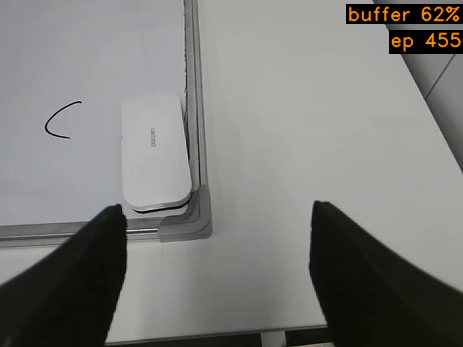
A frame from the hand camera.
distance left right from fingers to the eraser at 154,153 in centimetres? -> Left by 5.6 centimeters
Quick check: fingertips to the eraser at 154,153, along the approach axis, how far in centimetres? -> 22.5 centimeters
